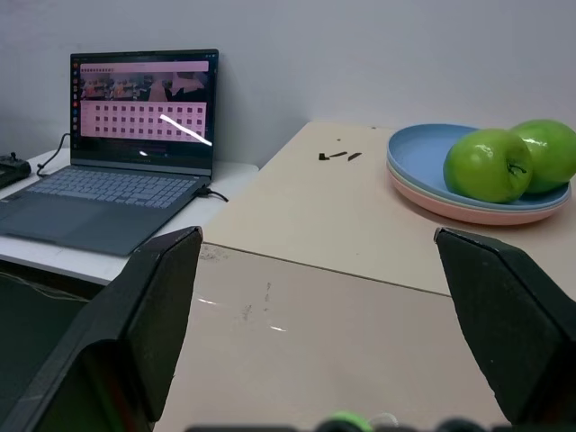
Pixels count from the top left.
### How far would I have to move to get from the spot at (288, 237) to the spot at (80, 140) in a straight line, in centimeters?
Just about 54.4 cm.

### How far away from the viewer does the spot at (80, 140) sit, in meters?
0.661 m or so.

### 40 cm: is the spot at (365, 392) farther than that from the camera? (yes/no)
no

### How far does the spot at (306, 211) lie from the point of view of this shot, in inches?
The depth is 14.0 in.

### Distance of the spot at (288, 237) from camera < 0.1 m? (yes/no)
no

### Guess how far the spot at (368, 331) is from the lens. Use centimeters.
Roughly 22.7 cm from the viewpoint.

